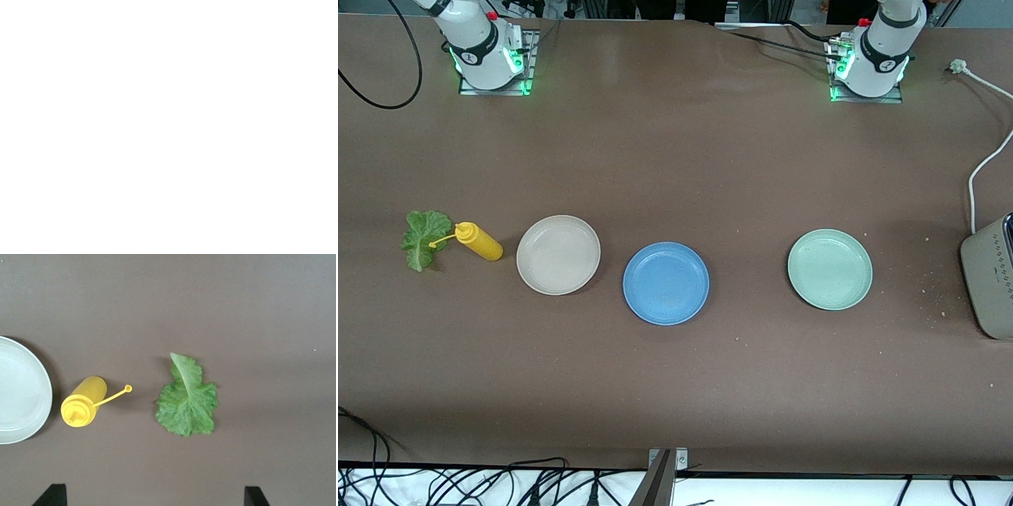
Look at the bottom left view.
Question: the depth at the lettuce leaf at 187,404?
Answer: It's about 55.1 centimetres away.

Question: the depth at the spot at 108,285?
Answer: It's about 52.0 centimetres away.

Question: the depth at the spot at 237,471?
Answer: It's about 60.8 centimetres away.

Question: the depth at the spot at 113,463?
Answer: It's about 59.6 centimetres away.

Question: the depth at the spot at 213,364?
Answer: It's about 55.7 centimetres away.

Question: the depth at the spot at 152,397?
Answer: It's about 56.8 centimetres away.

